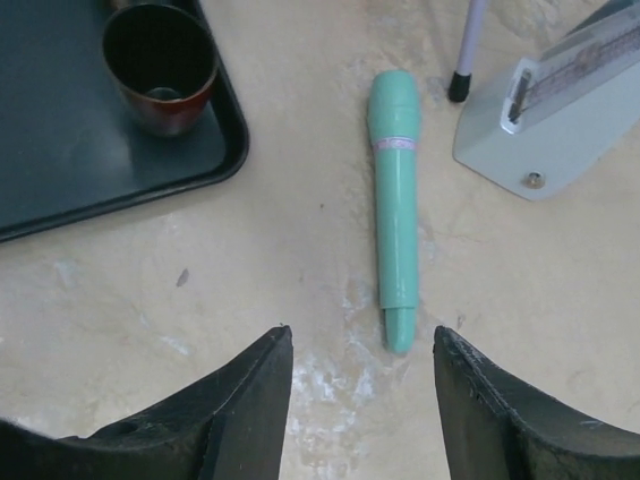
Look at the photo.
Operator: Should the operator aim the camera further right or left to frame the brown mug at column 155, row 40 in the middle?
Robot: left
Operator: If the robot's rightward approach in the camera view was meant to end in line with the brown mug, which error did it make, overshot or stopped short?
Robot: overshot
